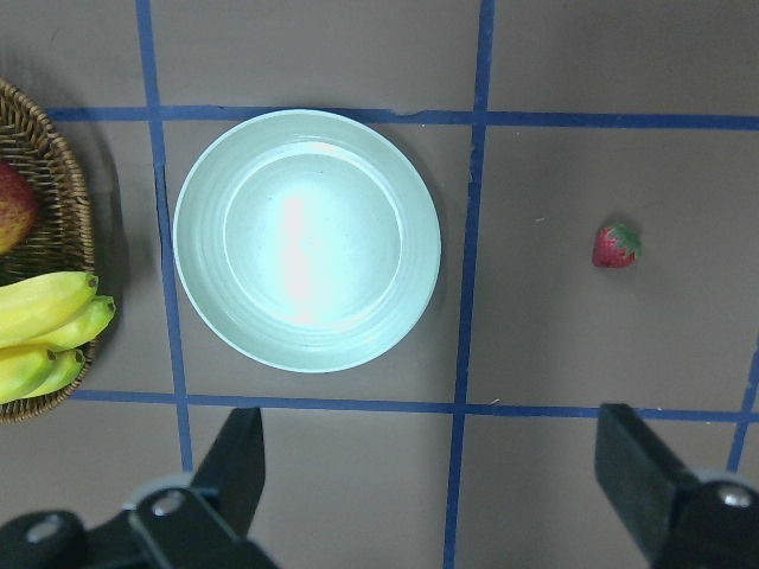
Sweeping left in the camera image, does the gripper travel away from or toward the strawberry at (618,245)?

away from

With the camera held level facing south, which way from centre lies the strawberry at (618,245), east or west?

west

